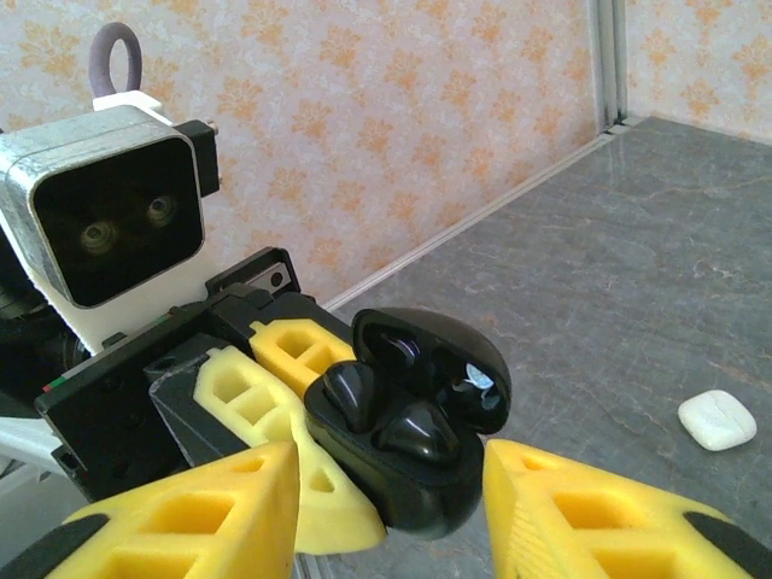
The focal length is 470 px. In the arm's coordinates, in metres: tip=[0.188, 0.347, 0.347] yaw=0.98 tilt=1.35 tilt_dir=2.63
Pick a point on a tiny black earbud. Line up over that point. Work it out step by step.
Tiny black earbud: pixel (419, 431)
Going straight down, the gripper lands at: (407, 485)
Error right in the image ≈ 0.004 m
Error up in the image ≈ 0.010 m
Image right, in the arm's axes = (cos(yaw), sin(yaw)) = (cos(0.98), sin(0.98)) = (0.557, 0.830)
Image up, in the arm's axes = (-sin(yaw), cos(yaw)) = (-0.830, 0.557)
Move = error right × image right + error up × image up = 0.004 × (0.557, 0.830) + 0.010 × (-0.830, 0.557) = (-0.006, 0.009) m
Target = tip + move = (0.188, 0.347) + (-0.006, 0.009) = (0.182, 0.356) m
Length of the move = √((-0.006)² + 0.009²) = 0.011 m
Lined up to begin with (within 0.02 m)? 0.011 < 0.02, so yes
